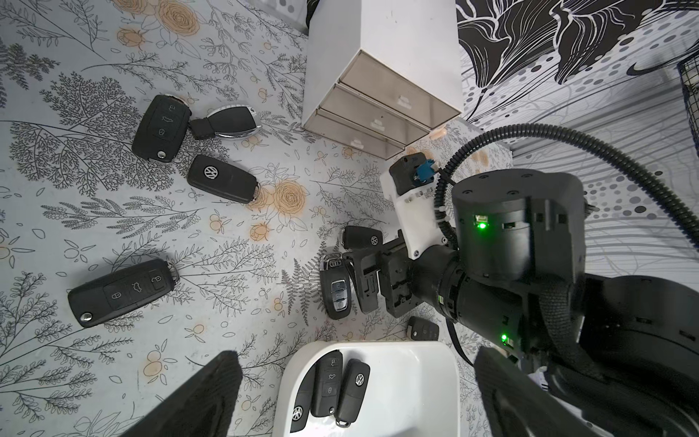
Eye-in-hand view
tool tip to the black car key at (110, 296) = 22.5 cm
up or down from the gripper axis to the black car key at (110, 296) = down
